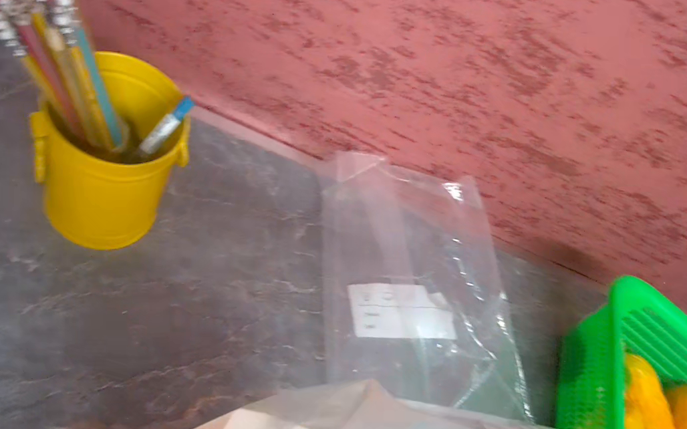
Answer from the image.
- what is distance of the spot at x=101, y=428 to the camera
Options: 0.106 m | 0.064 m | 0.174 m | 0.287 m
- 0.287 m
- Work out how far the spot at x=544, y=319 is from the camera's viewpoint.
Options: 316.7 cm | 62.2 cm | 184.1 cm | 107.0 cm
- 62.2 cm
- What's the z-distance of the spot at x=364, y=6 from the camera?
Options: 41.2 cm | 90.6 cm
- 41.2 cm
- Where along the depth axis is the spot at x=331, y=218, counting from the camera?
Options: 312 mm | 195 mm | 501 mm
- 501 mm
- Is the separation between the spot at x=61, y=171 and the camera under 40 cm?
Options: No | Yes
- Yes
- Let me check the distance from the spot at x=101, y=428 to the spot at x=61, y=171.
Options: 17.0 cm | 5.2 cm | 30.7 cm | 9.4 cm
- 17.0 cm
